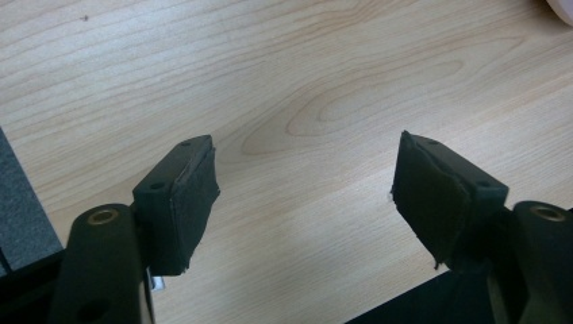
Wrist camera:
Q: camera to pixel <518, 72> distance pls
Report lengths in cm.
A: That's 20.0 centimetres.
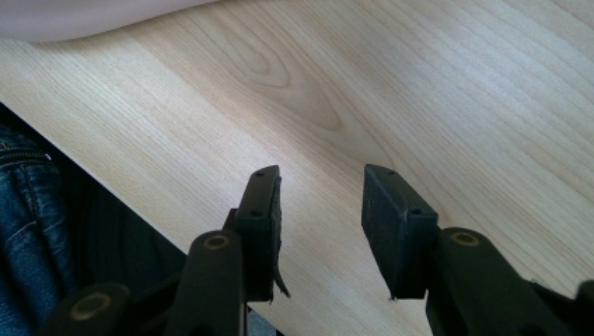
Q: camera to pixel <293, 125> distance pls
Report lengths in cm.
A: That's 16.9 centimetres.
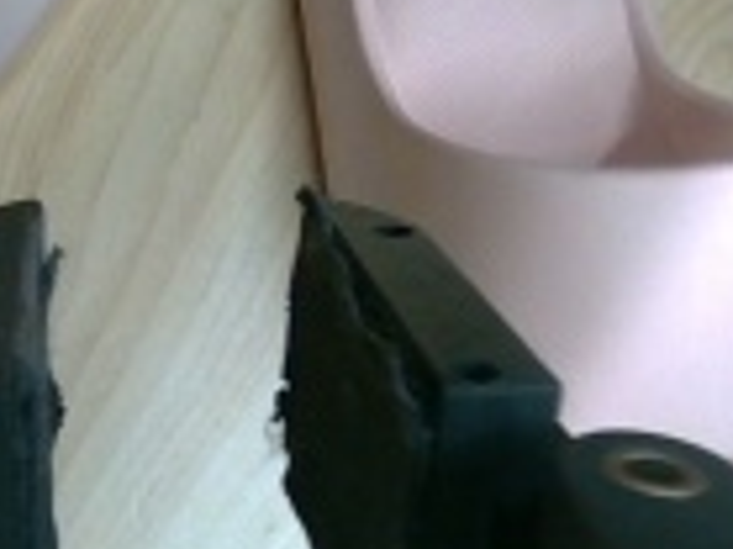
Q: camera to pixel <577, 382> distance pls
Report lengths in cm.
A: That's 27.8 centimetres.
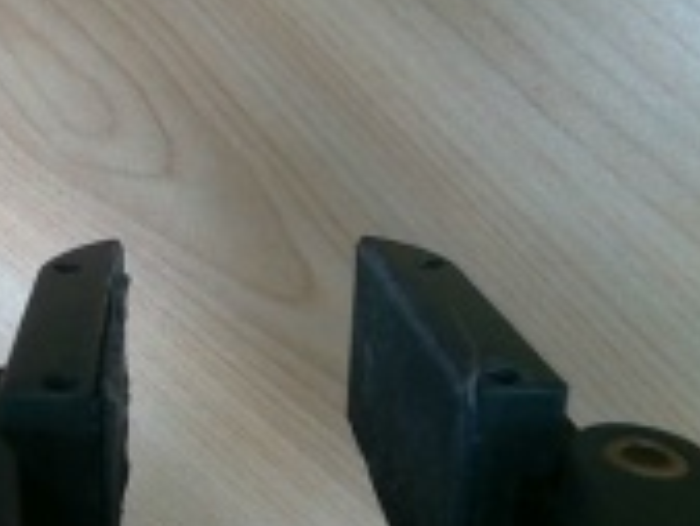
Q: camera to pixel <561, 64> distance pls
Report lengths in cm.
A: That's 17.8 centimetres.
